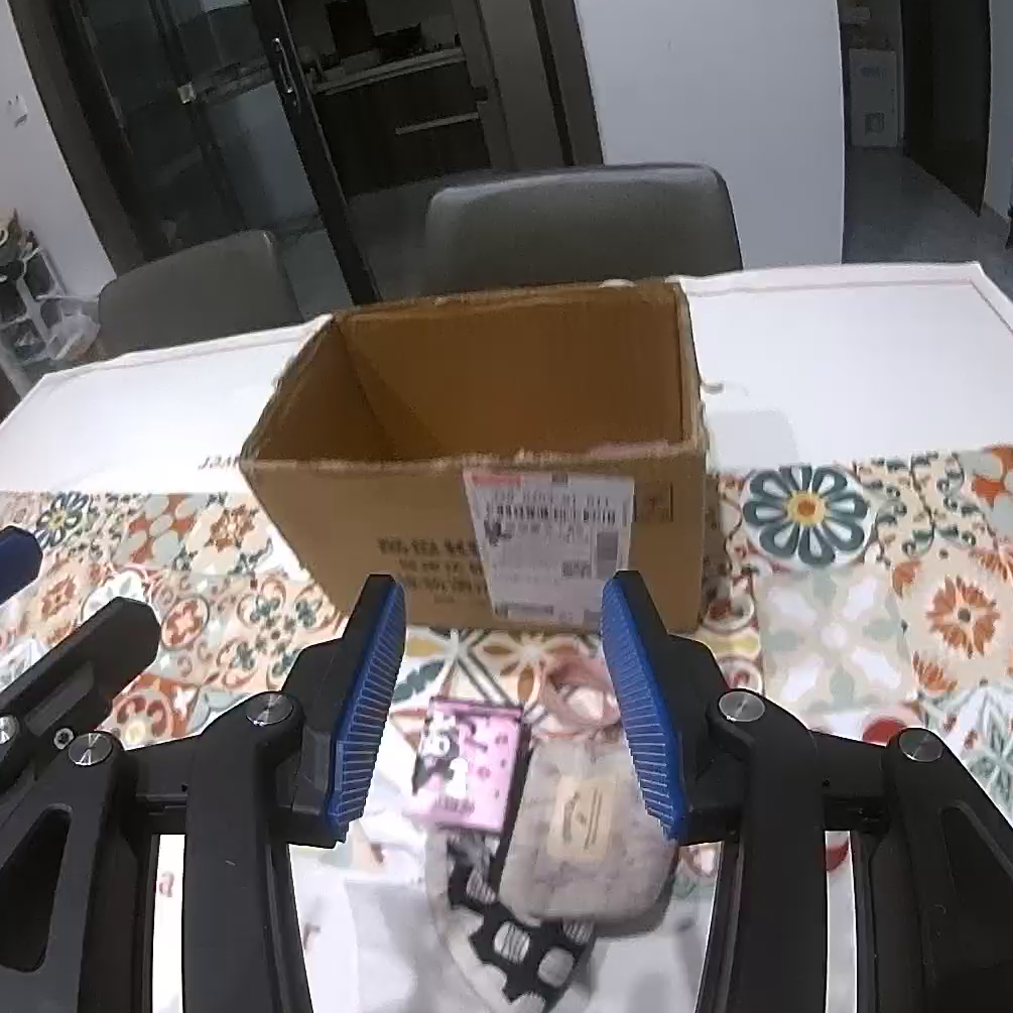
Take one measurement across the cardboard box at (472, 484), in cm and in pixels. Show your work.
Physical size ≈ 19.9 cm
Opposite edges: (471, 626), (475, 293)
Size in the image = √((475 − 471)² + (626 − 293)²) = 333 px
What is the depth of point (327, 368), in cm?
39.2
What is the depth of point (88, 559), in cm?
49.4
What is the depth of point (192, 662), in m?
0.385
